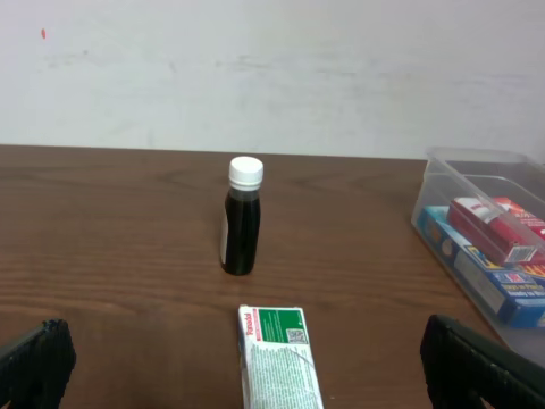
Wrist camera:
Say how far the tool tip is from the container near <535, 300>. In mm, please. Digits only.
334
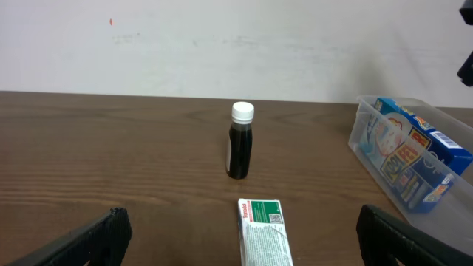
Say how far the tool tip is from the container near <446, 222>. In mm, please. Digits only.
300
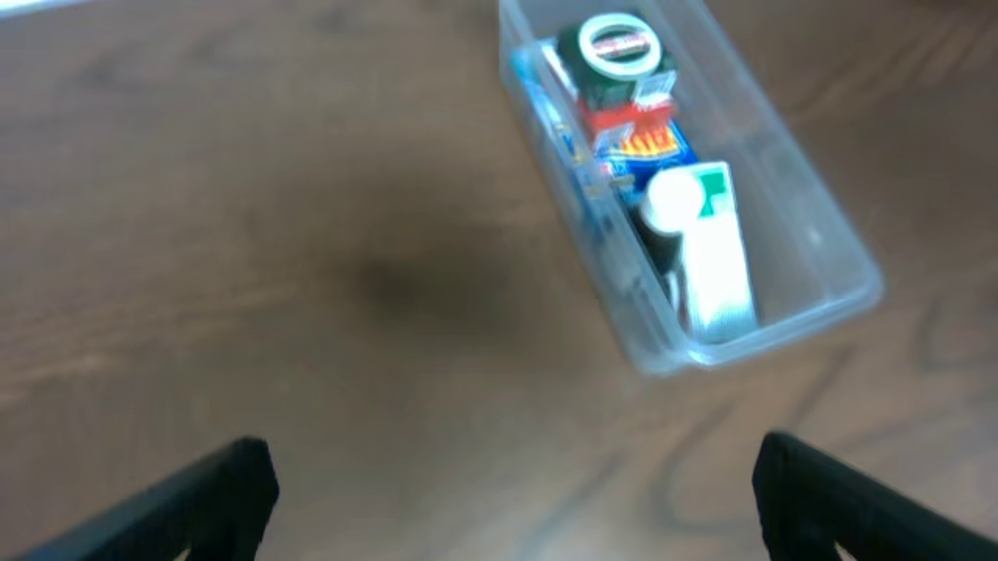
Say how far the tool tip is from the container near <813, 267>. In mm, please. Digits only.
302
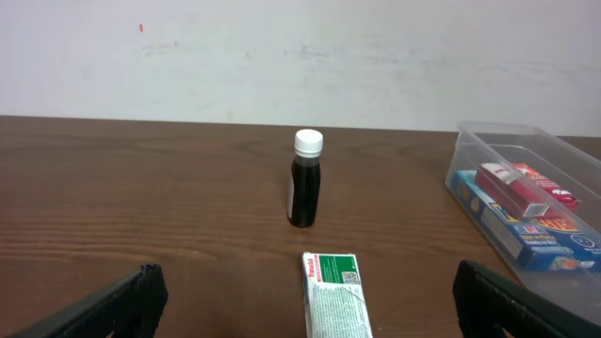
Say how far the tool tip is from the container near <547, 248>. In mm, please. Digits only.
335
